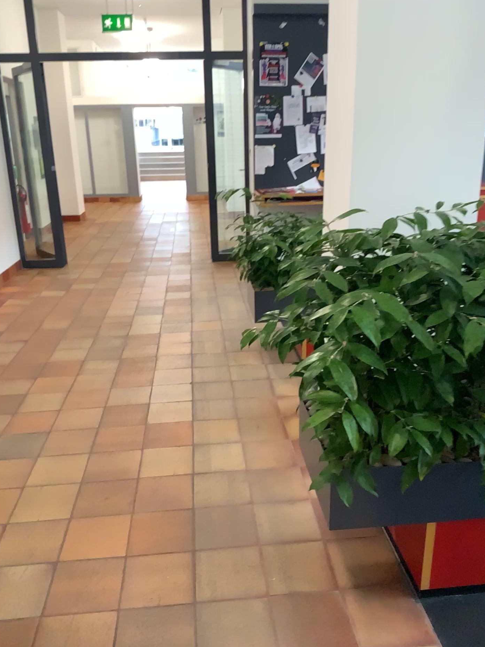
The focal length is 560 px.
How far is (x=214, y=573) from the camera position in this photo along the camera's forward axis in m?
2.00

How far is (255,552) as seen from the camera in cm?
209

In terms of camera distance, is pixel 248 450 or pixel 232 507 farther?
pixel 248 450

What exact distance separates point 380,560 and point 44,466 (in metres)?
1.59

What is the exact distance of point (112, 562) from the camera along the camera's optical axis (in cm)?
206

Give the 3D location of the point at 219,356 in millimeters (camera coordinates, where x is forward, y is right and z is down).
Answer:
(3883, -162, 232)

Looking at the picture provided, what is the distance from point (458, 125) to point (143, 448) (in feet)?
6.89

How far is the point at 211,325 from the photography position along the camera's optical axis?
4.47m

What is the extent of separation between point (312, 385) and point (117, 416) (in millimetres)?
1867

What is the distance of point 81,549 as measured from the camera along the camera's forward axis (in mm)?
2125

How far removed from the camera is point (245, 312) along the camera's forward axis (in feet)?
14.3

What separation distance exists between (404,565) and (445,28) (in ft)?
6.81

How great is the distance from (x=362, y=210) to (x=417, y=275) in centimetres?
81

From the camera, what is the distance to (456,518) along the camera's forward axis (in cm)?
176

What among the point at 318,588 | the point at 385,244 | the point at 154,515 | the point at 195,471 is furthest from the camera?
the point at 195,471

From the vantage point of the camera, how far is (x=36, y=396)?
341 centimetres

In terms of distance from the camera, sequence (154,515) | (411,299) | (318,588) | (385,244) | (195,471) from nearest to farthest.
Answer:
1. (411,299)
2. (385,244)
3. (318,588)
4. (154,515)
5. (195,471)

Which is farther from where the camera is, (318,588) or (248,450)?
(248,450)

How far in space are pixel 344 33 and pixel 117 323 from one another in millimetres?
2992

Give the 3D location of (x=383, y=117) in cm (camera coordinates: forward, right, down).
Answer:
(233, 59, -87)

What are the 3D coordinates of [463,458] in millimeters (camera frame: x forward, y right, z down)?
(1714, 680, 414)

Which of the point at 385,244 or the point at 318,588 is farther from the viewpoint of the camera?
the point at 318,588

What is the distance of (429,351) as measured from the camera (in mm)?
1496
